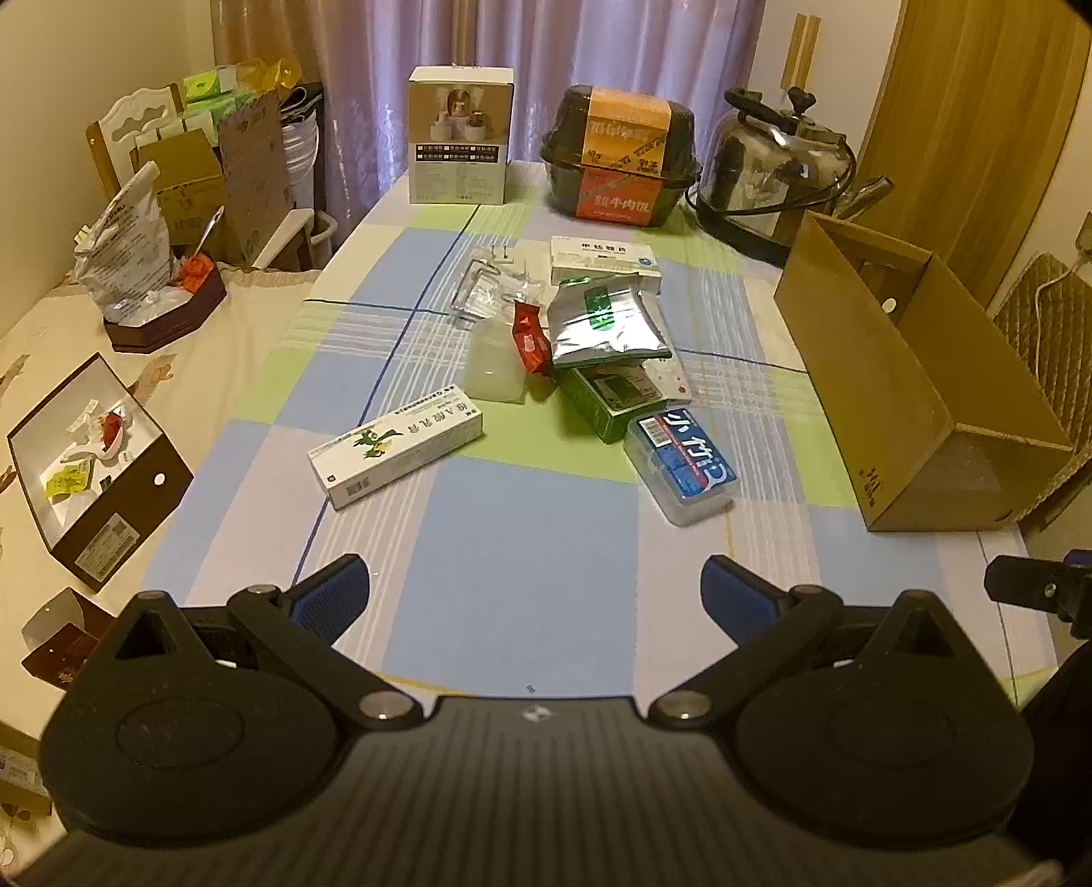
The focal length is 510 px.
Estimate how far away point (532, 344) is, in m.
0.404
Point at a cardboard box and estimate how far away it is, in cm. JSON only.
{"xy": [949, 435], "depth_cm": 26.6}
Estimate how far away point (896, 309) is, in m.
0.554
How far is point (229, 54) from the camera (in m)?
1.184
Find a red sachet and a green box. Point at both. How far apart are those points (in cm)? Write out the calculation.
Red sachet: pixel (532, 343), depth: about 40.4 cm
Green box: pixel (608, 396), depth: about 38.8 cm
Difference across the image: about 7.2 cm
Depth difference = 40.4 - 38.8 = 1.6 cm
Total distance = sqrt(difference across the image^2 + depth difference^2) = sqrt(7.2^2 + 1.6^2) = 7.4 cm
